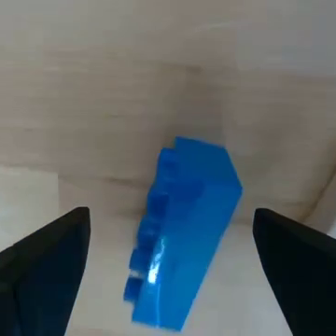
Can you tell how far the blue block at pixel (185, 234) is from the camera in inches? Format: JSON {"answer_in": 3.5}
